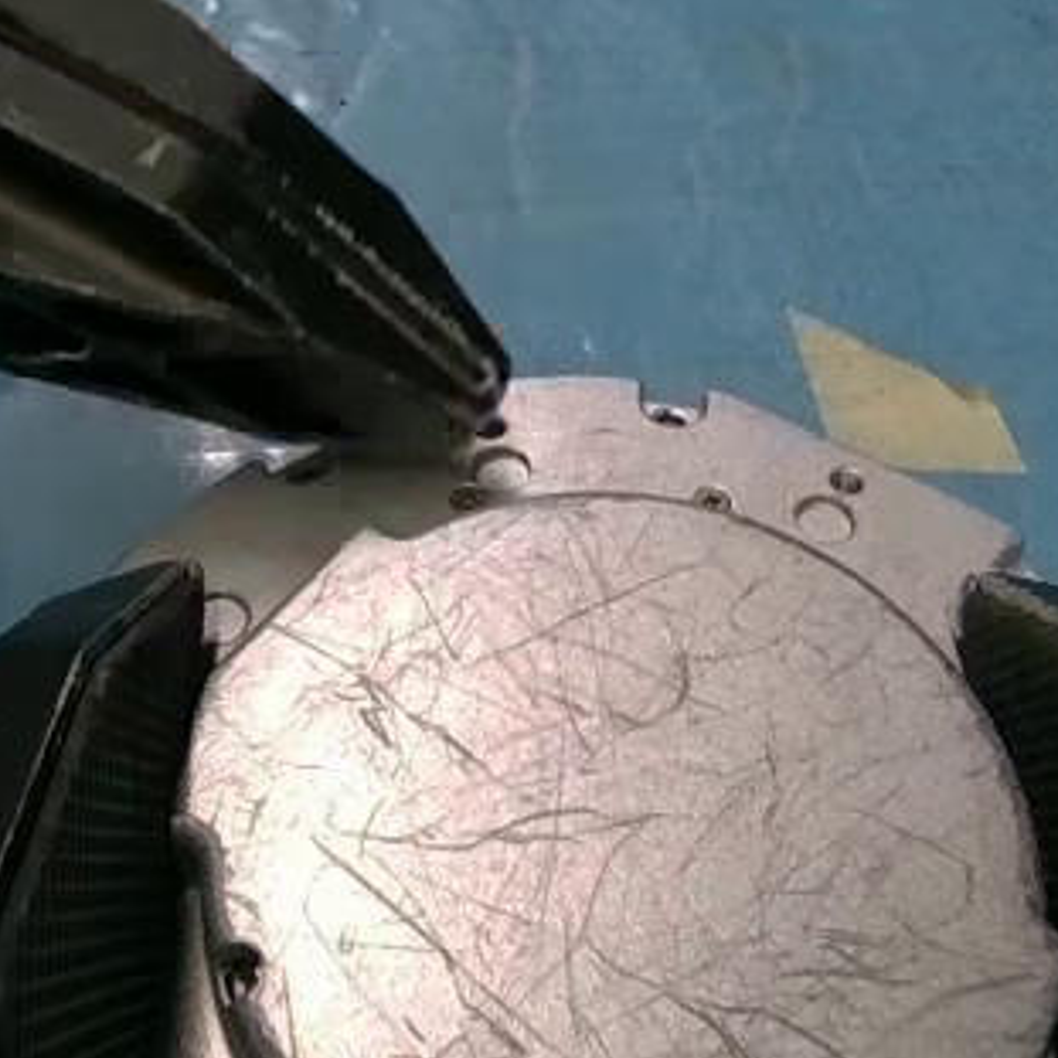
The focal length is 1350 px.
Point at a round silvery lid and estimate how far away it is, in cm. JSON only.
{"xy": [658, 981], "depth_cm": 7.7}
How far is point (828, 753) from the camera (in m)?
0.087
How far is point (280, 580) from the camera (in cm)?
10.2
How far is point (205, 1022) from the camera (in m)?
0.081
